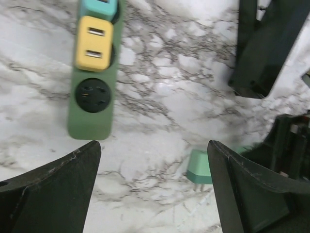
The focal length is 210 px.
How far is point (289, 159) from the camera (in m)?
0.250
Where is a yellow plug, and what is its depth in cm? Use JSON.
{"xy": [94, 43], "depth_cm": 17.0}
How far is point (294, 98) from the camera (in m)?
0.411
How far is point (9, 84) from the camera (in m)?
0.211
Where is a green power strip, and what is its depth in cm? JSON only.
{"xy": [90, 114], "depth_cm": 22.3}
